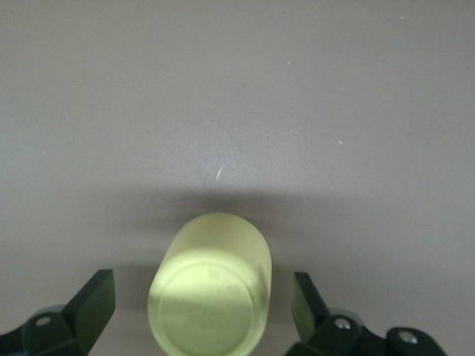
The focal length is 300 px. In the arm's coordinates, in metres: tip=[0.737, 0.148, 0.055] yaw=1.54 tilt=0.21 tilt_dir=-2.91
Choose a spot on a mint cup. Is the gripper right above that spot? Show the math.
Mint cup: at (209, 292)
Where the gripper would land: (206, 279)
Gap right in the image: about 0.005 m
Gap up in the image: about 0.001 m
Image right, in the arm's axes = (cos(yaw), sin(yaw)) = (cos(1.54), sin(1.54)) = (0.031, 1.000)
Image up, in the arm's axes = (-sin(yaw), cos(yaw)) = (-1.000, 0.031)
Move = gap right * image right + gap up * image up = 0.005 * (0.031, 1.000) + 0.001 * (-1.000, 0.031) = (-0.001, 0.005) m
Goal = tip + move = (0.737, 0.148) + (-0.001, 0.005) = (0.736, 0.153) m
Length of the move = sqrt((-0.001)^2 + 0.005^2) = 0.005 m
Lined up (within 0.02 m)? 0.005 < 0.02, so yes
